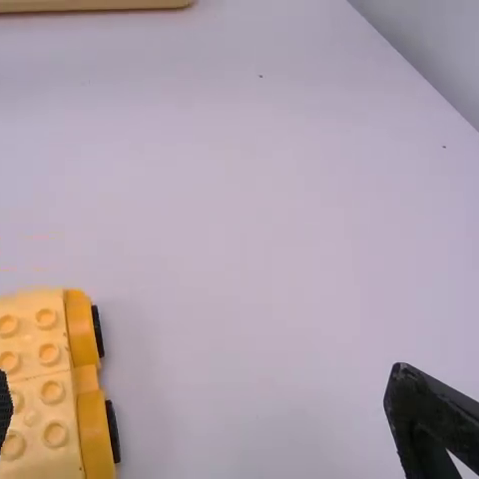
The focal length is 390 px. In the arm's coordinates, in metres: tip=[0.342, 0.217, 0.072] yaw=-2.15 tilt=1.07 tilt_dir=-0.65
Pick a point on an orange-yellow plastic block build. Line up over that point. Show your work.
Orange-yellow plastic block build: pixel (36, 334)
Where the gripper would land: (164, 450)
Gap right in the image ≈ -0.060 m
Gap up in the image ≈ 0.039 m
Image right, in the arm's axes = (cos(yaw), sin(yaw)) = (cos(-2.15), sin(-2.15)) = (-0.547, -0.837)
Image up, in the arm's axes = (-sin(yaw), cos(yaw)) = (0.837, -0.547)
Move = gap right × image right + gap up × image up = -0.060 × (-0.547, -0.837) + 0.039 × (0.837, -0.547) = (0.065, 0.029) m
Target = tip + move = (0.342, 0.217) + (0.065, 0.029) = (0.407, 0.246) m
Distance to move = √(0.065² + 0.029²) = 0.071 m
Lined up already (within 0.02 m)? 0.071 ≥ 0.02, so no
